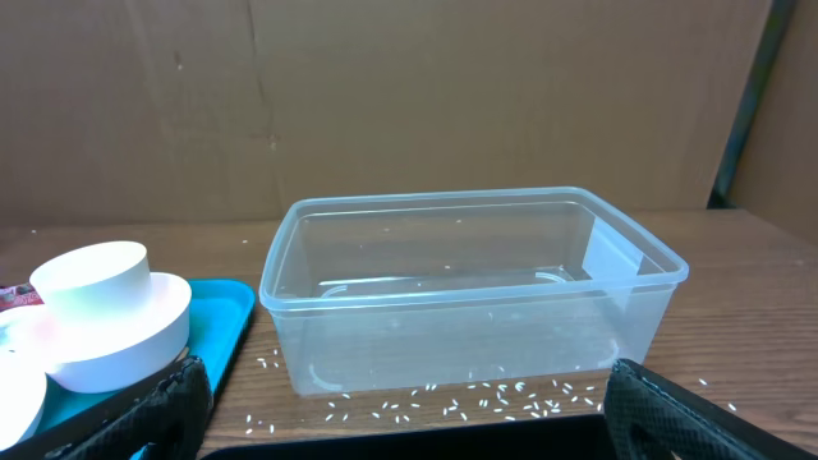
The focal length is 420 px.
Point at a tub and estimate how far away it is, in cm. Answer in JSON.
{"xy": [460, 294], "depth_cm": 28.5}
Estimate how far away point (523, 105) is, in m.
0.58
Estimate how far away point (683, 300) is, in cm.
43.5
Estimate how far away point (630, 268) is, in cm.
37.0
